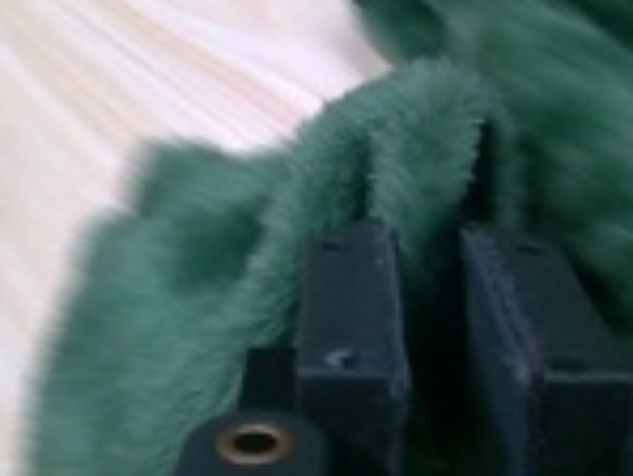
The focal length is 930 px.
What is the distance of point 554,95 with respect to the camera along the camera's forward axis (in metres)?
0.128

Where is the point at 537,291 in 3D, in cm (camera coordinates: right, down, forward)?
(2.1, 0.5, 8.7)

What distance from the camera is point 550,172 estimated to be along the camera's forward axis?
0.403 ft

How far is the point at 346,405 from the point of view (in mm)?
73

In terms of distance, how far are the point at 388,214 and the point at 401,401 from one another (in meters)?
0.038

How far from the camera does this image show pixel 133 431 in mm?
98

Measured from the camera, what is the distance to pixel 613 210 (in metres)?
0.120

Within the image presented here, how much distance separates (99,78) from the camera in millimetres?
227

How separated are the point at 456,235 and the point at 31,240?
11.8 centimetres

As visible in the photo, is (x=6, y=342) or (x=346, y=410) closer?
(x=346, y=410)

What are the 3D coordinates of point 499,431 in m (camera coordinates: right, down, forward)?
(0.016, 0.017, 0.081)

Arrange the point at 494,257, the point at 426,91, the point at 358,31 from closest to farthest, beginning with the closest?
the point at 494,257 → the point at 426,91 → the point at 358,31

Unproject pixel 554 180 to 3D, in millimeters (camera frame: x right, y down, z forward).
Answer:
(32, -8, 123)

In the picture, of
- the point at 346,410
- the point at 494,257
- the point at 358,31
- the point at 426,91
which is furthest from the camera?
the point at 358,31

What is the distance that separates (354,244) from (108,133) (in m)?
0.132

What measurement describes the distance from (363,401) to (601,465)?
0.019 meters

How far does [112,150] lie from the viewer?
8.33 inches

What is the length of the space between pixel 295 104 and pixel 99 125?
0.152 feet

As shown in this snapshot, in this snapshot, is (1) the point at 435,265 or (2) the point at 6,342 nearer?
(1) the point at 435,265

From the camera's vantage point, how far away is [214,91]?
0.716 ft

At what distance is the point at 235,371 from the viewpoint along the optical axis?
0.095m
